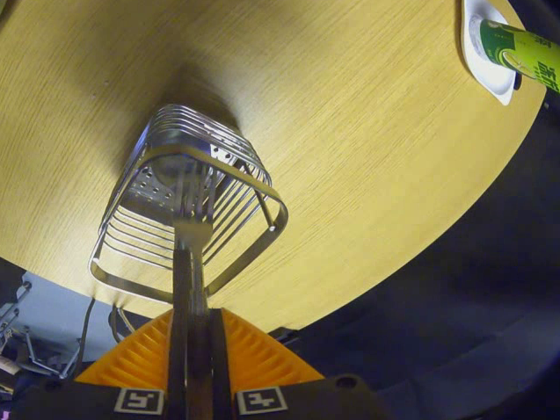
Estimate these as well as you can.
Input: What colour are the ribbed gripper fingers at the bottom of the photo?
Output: Orange.
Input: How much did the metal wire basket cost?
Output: The photo can't show what the basket cost.
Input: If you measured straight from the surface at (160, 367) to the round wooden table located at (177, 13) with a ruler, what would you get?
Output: 8.7 in.
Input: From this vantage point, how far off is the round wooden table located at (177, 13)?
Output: 5.4 in.
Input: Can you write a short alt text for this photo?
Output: A gripper holds a fork over a metal wire basket on a wooden table.
